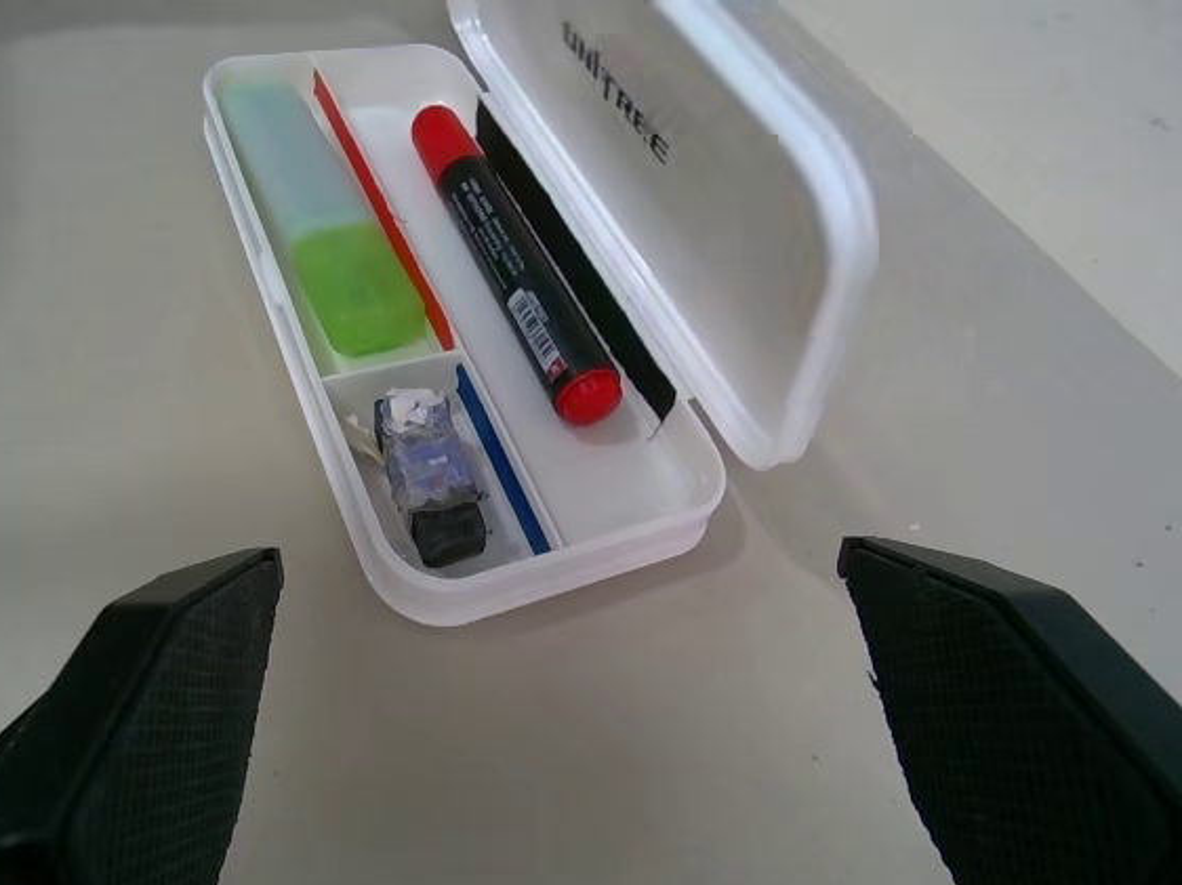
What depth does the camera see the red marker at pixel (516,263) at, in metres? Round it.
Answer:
Around 0.22 metres
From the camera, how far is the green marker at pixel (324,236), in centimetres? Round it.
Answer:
Around 22 centimetres
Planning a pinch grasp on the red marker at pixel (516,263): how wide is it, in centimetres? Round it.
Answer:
Around 2 centimetres
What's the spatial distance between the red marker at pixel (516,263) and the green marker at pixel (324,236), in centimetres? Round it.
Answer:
Around 5 centimetres
